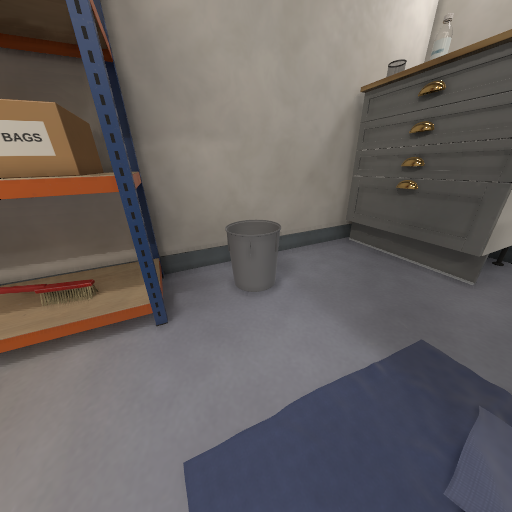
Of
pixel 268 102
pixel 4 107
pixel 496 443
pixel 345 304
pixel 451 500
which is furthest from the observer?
pixel 268 102

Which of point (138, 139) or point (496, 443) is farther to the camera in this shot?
point (138, 139)

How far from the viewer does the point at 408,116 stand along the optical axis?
972 millimetres

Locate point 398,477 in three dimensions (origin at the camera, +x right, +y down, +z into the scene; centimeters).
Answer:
(25.1, 39.0, 36.7)

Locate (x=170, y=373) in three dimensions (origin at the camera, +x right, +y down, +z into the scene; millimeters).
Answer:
(-233, 320, 566)

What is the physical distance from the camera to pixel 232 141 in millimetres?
1001

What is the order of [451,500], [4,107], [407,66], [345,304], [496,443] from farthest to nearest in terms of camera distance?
[407,66] → [345,304] → [4,107] → [496,443] → [451,500]

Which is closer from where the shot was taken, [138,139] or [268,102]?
[138,139]

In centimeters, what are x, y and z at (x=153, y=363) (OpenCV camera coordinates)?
(-29.4, 30.8, 59.6)

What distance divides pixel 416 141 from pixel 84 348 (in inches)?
61.00

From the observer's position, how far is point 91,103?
29.93 inches

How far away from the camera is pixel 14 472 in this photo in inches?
15.29

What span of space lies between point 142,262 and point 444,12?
2.038 metres

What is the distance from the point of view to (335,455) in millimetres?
396

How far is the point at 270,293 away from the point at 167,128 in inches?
32.53

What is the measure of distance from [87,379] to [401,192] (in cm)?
145.9

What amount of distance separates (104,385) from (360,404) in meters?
0.636

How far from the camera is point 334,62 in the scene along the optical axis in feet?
3.492

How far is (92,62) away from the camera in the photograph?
1.469 ft

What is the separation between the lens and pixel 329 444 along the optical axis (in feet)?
1.352

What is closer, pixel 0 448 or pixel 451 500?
pixel 451 500

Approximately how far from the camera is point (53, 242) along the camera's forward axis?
85.9 cm

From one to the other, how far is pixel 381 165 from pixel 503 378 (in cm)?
101.2
